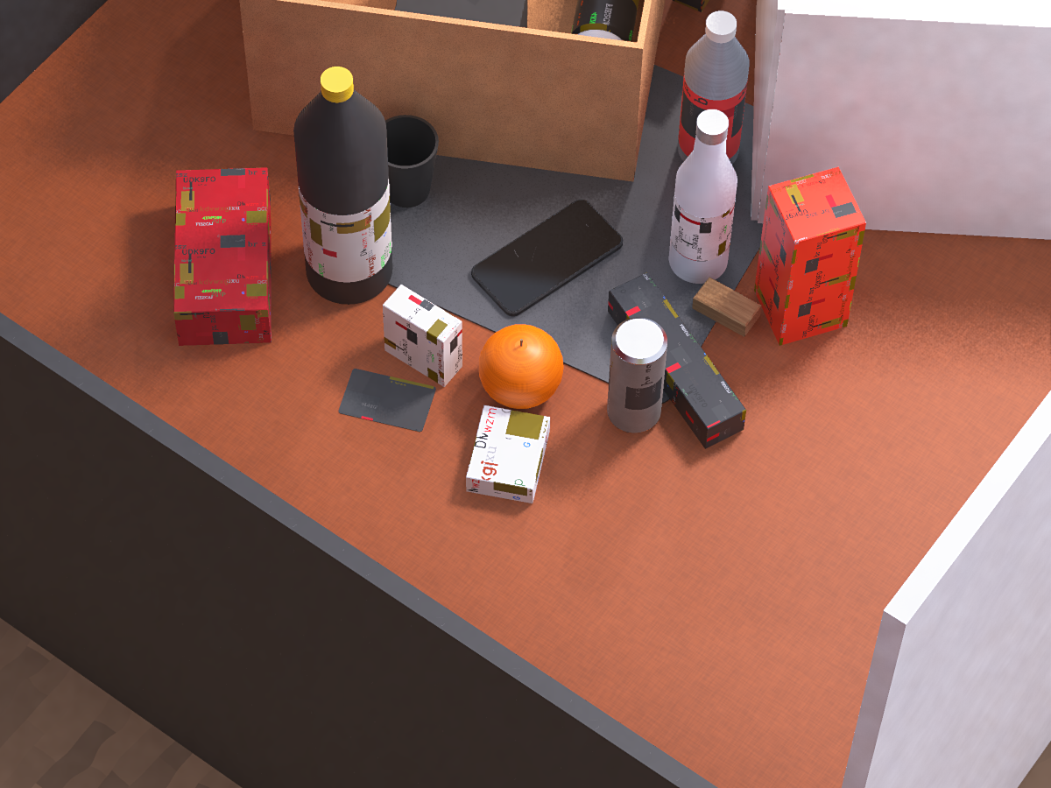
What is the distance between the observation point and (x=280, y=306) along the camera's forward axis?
3071 mm

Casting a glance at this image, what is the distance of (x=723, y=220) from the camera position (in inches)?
118.28

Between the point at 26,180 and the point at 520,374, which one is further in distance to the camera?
the point at 26,180

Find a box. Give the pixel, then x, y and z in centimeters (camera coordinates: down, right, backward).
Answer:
(508, 453), at (5.8, -1.6, -295.0)

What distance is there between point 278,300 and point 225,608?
0.313 m

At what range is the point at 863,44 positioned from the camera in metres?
2.872

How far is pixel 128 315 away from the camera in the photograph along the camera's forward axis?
10.050 feet

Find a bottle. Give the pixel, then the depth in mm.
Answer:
(703, 204), 2971 mm

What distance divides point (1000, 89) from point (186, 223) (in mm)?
811

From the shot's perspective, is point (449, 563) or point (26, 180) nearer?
point (449, 563)

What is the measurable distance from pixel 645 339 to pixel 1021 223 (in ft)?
1.503

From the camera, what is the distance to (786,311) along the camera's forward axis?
3.000m

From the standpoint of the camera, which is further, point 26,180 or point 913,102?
point 26,180

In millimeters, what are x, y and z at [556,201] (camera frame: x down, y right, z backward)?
(-197, 32, -3140)

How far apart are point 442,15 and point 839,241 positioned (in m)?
0.509

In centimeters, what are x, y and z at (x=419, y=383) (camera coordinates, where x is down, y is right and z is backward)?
(-1.1, -10.4, -302.5)

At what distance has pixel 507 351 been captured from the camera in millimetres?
2957

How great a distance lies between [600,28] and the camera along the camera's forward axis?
125.17 inches

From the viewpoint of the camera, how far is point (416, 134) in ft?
10.199
